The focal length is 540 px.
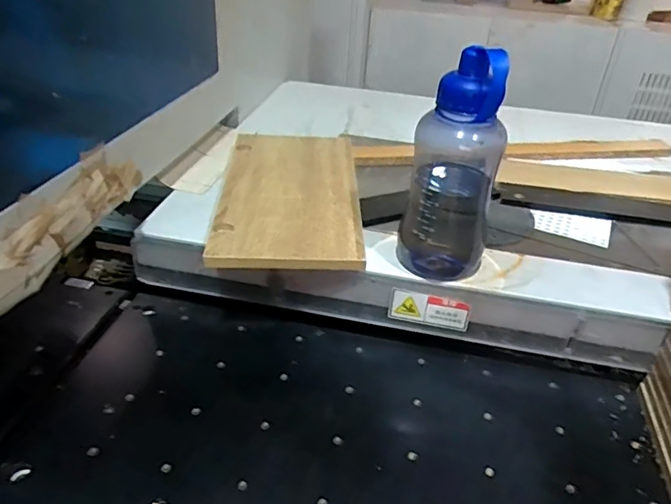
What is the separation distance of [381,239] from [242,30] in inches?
21.99

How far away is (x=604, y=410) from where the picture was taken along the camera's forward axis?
25.48 inches

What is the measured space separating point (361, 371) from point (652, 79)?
2088mm

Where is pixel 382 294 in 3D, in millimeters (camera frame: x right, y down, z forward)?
(60, 54, 696)

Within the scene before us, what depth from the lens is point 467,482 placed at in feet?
1.855

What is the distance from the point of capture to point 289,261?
0.652m

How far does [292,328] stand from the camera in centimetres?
75.8

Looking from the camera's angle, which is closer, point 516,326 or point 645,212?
point 516,326

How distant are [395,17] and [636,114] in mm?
1096

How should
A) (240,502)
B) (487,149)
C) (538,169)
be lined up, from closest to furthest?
(240,502)
(487,149)
(538,169)

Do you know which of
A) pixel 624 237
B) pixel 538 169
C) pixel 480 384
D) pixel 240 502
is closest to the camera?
pixel 240 502

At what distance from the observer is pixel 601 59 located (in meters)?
2.236

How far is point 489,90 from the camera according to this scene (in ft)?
1.768

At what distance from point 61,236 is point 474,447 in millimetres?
517

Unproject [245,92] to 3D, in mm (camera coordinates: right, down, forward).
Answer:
(-189, -335, 1136)

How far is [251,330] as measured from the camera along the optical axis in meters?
0.753

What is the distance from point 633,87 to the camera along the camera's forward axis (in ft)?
7.263

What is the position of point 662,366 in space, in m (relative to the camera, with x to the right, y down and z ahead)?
(0.381, 0.133, 0.629)

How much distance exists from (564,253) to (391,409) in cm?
32.9

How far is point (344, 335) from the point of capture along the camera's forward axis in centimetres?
75.7

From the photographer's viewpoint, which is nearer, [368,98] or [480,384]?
[480,384]

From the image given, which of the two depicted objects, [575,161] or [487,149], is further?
[575,161]

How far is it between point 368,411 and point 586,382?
0.940 ft
